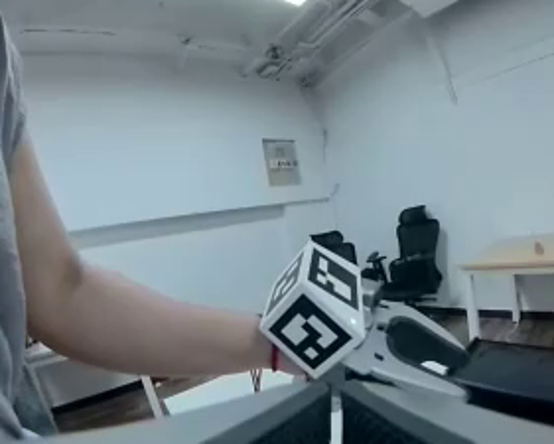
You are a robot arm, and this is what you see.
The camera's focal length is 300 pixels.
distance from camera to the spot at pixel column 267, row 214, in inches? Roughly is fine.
125 inches, roughly.

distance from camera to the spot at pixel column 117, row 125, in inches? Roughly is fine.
97 inches, roughly.

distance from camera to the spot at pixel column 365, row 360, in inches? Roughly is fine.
9 inches, roughly.

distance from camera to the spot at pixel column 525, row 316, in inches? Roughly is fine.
71 inches, roughly.

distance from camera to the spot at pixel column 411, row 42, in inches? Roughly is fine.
96 inches, roughly.

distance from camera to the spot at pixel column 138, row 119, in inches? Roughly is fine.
101 inches, roughly.

